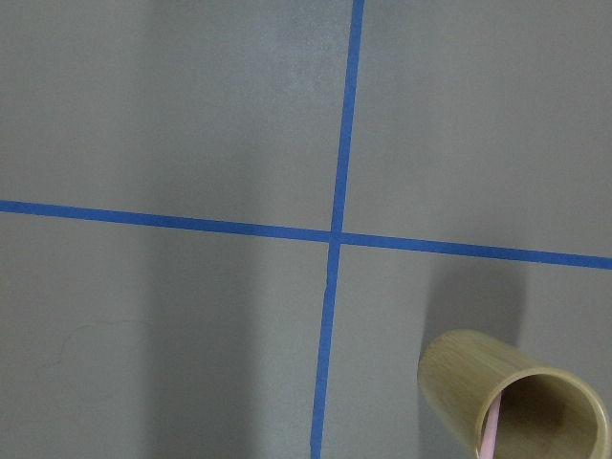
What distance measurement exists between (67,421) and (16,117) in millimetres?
269

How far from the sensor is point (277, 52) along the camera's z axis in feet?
1.280

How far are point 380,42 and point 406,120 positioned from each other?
2.90 inches

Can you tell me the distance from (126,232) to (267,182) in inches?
5.12

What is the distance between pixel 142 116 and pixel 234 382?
245 millimetres

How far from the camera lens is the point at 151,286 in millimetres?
384

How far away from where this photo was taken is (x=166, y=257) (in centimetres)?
38.5

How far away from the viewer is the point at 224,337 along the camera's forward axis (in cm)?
38.3

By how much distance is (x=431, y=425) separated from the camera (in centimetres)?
38.3

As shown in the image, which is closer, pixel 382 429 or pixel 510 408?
pixel 510 408

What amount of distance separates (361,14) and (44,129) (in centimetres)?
29.7

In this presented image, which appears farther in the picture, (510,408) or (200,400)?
(200,400)

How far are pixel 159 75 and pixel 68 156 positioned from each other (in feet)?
0.350

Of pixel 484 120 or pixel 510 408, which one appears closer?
pixel 510 408

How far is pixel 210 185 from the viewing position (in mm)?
387

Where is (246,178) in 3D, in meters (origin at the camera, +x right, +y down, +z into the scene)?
(-0.053, -0.044, 0.387)

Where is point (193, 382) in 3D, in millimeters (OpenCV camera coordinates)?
(-98, 133, 382)

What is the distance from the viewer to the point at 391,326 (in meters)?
0.385

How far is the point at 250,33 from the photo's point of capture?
15.36 inches

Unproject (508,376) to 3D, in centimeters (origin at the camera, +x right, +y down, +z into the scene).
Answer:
(11.8, 8.7, 26.0)

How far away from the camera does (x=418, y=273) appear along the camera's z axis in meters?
0.387
